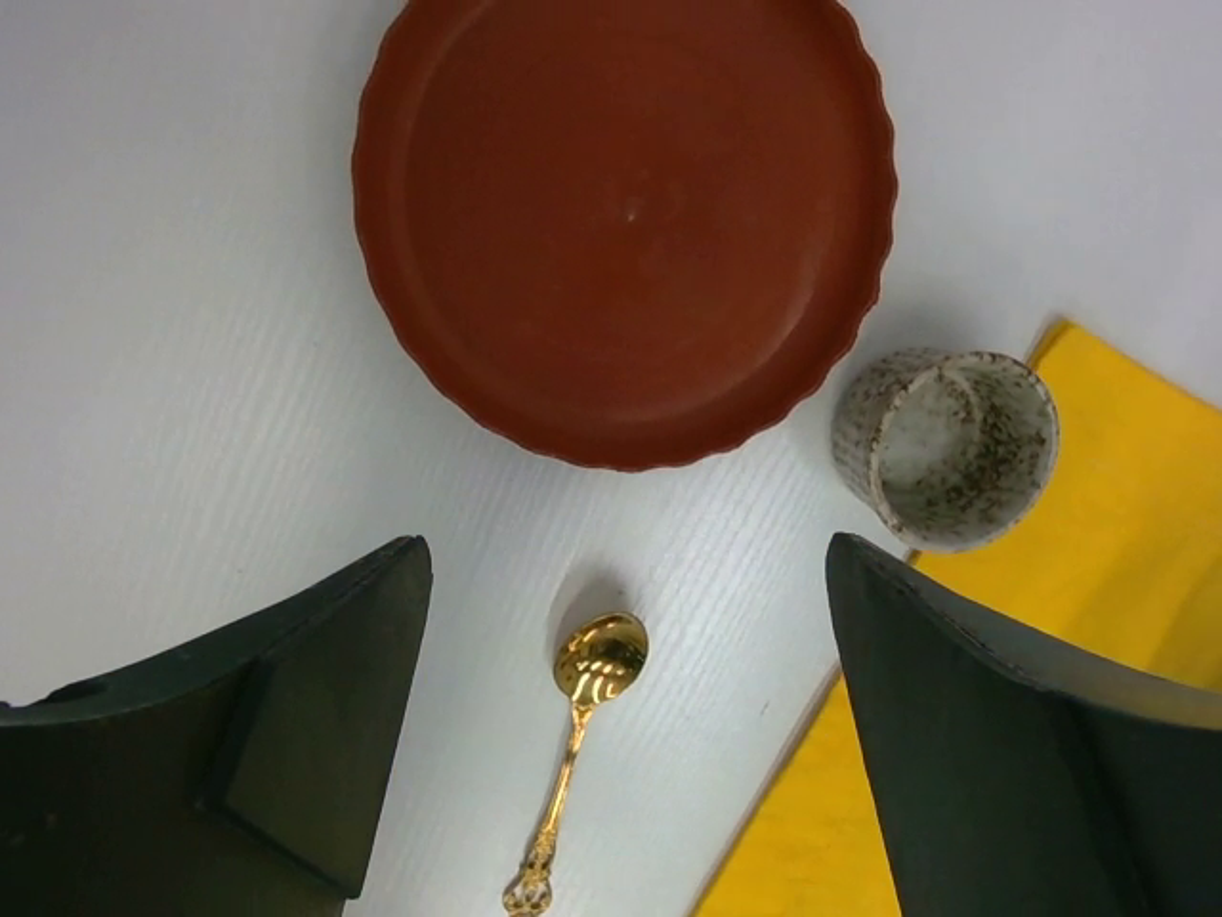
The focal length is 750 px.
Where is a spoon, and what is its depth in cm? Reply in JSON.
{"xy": [600, 660], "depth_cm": 27.5}
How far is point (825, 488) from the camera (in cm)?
29.2
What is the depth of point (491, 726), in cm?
29.6
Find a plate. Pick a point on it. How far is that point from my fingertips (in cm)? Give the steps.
Where the fingertips would meet: at (625, 556), depth: about 14.9 cm
Plate: at (625, 201), depth: about 25.0 cm
Forward = object depth - fingertip depth = 25.0 - 14.9 = 10.1 cm
Right of the fingertips: about 0.1 cm
Down from the fingertips: about -10.6 cm
Total distance = sqrt(forward^2 + right^2 + down^2) = sqrt(10.1^2 + 0.1^2 + (-10.6)^2) = 14.6 cm
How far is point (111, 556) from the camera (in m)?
0.253
